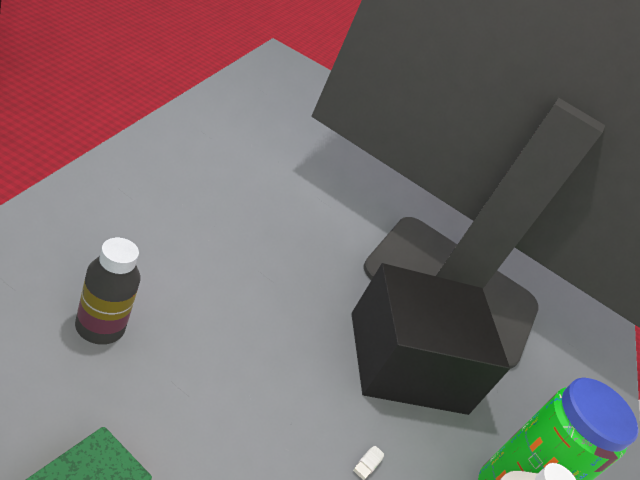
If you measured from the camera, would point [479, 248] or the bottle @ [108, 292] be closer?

bottle @ [108, 292]

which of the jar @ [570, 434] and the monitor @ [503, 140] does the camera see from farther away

monitor

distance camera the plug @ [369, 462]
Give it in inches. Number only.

23.8

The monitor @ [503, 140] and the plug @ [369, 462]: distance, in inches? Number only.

14.9

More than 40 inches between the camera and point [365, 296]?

Nope

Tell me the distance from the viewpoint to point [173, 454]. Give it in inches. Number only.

21.6

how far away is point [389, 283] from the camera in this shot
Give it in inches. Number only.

26.9

